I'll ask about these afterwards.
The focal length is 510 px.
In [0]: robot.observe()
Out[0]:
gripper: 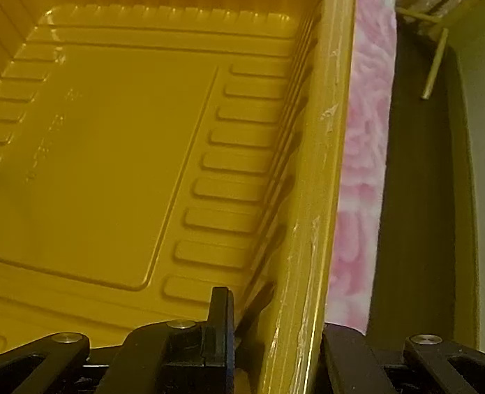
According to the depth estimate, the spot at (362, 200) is 38.3 cm from the camera.
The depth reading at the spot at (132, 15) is 28.1 cm.
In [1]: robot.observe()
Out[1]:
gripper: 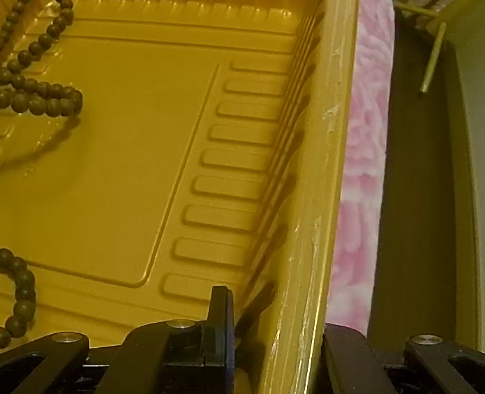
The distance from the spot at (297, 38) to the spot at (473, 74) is 183.7 cm.
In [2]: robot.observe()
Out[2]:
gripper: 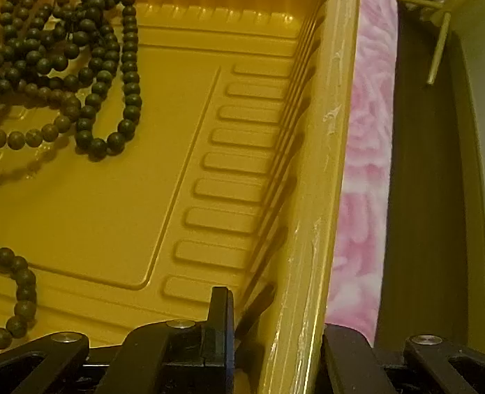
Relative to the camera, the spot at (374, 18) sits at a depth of 52.6 cm.
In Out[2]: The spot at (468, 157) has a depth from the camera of 162.3 cm.
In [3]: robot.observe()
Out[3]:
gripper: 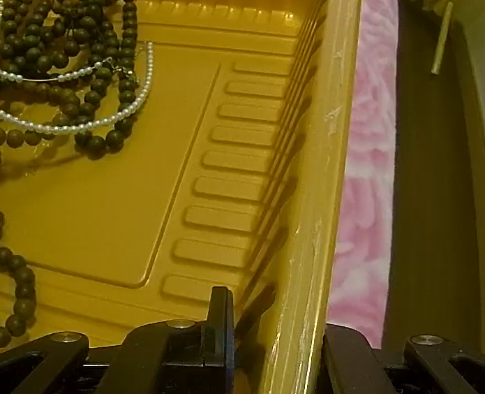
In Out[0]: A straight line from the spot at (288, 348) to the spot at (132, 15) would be 23.6 cm long.
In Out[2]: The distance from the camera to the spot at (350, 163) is 37.4 cm.
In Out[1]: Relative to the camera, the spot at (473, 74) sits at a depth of 182.8 cm.
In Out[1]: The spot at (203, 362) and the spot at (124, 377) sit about 1.9 cm from each other.
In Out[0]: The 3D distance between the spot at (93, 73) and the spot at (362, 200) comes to 22.0 cm.
